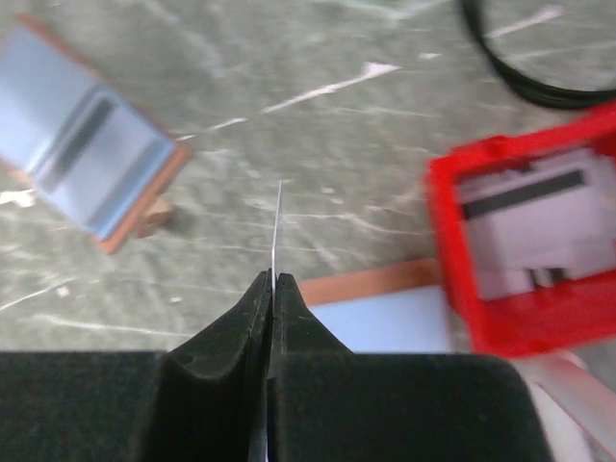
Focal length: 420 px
Please give distance of the spot at pixel (201,309) from the small red bin at pixel (550,290). Use inches.
Answer: 10 inches.
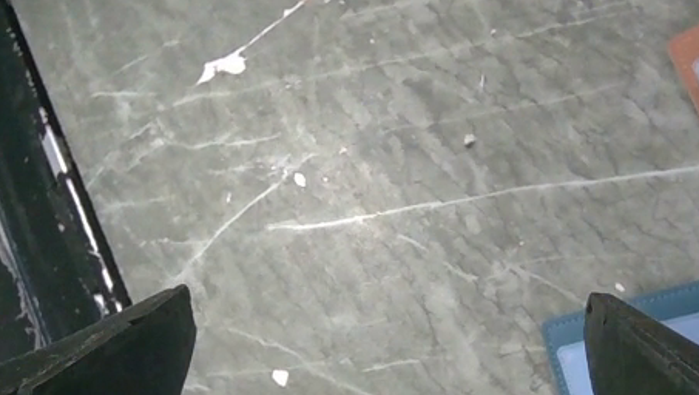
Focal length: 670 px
Please give distance of the spot at pixel (409,125) from the spot at pixel (108,40). Use inches.
Answer: 8 inches.
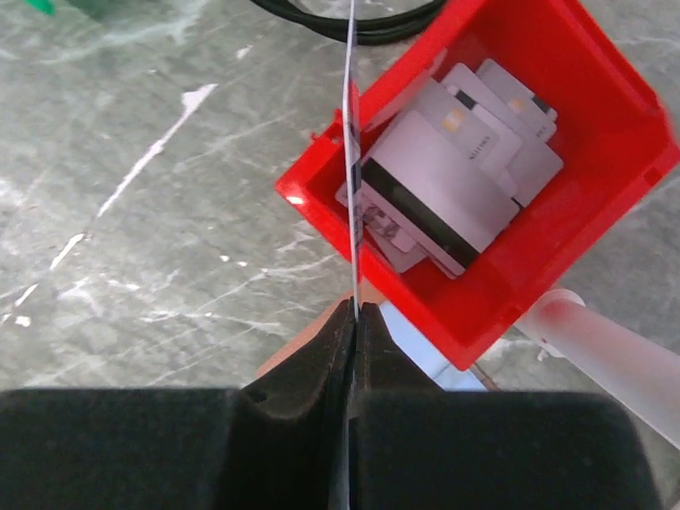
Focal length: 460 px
Please give distance of the spot at pixel (425,325) from the spot at pixel (89,261). Use inches.
Answer: 8 inches.
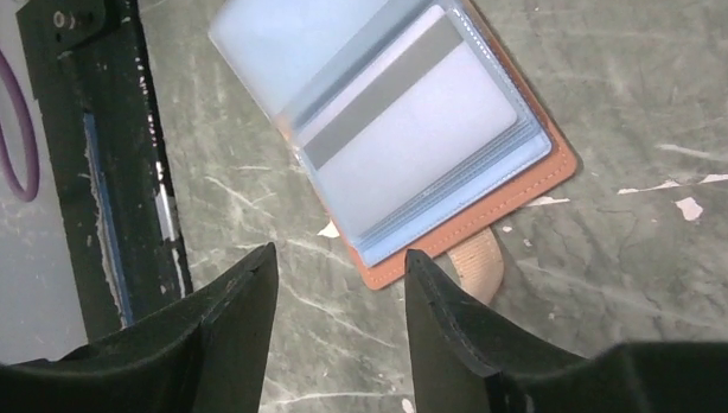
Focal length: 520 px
Please give distance of the spot at pixel (204,75) from the spot at pixel (499,180). Use inches.
Answer: 7 inches.
